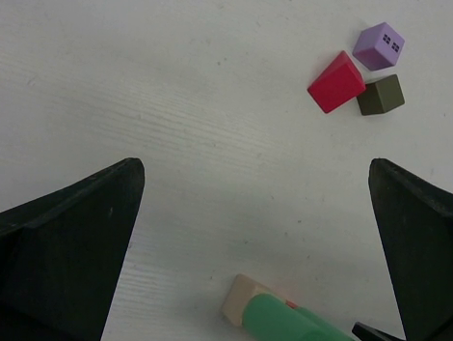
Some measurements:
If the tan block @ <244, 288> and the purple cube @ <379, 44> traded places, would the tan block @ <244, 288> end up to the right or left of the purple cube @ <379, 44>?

right

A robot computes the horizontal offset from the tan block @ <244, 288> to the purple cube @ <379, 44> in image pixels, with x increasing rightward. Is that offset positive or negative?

positive

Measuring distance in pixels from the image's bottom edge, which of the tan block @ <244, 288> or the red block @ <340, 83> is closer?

the tan block

